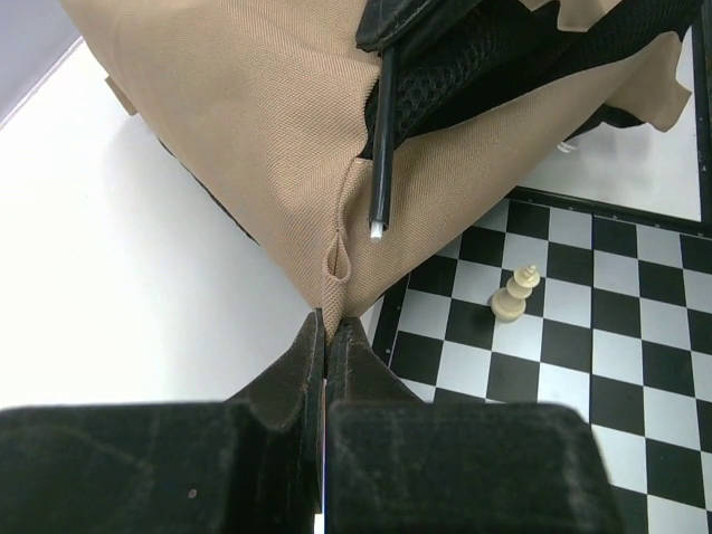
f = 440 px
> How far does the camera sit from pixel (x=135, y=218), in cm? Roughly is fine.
I'd say 41 centimeters.
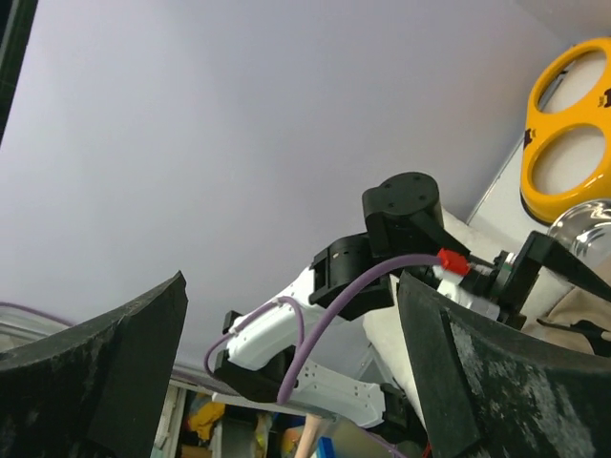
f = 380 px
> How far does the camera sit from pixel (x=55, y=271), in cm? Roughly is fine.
I'd say 78 centimeters.
